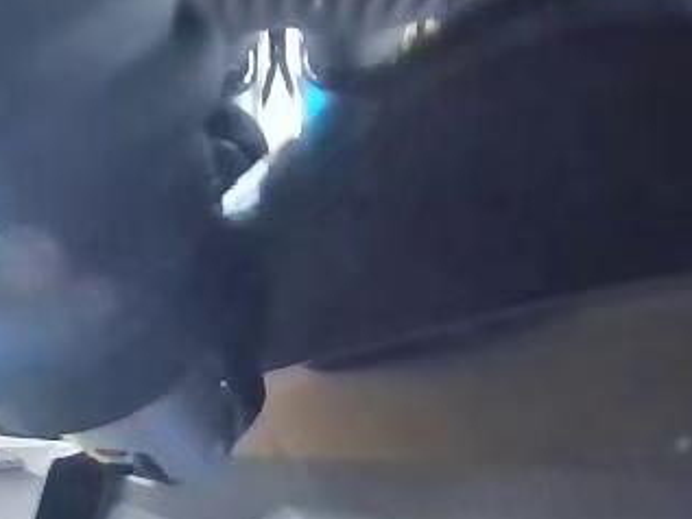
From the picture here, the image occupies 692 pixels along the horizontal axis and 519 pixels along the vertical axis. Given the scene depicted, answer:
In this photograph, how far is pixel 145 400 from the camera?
80 millimetres

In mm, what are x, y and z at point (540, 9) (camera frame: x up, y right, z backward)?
(23, 18, -69)

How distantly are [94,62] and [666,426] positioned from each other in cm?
11.1

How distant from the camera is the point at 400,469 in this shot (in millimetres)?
130

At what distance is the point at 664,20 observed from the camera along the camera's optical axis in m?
0.106

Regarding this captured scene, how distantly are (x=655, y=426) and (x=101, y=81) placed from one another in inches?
4.31

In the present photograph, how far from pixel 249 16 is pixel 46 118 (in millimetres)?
20

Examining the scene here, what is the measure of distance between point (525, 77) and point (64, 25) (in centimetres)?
8.1

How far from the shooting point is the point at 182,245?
0.069 m

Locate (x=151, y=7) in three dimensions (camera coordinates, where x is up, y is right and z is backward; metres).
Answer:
(0.018, -0.014, -0.050)

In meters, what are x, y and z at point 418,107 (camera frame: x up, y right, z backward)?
(0.023, 0.011, -0.109)

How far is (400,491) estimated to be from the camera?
0.424ft

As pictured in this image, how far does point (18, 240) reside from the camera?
58mm

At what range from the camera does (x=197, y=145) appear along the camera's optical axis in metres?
0.063

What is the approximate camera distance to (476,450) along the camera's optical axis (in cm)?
12.7

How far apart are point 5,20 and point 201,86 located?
0.017 m

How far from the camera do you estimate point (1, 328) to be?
0.064 metres
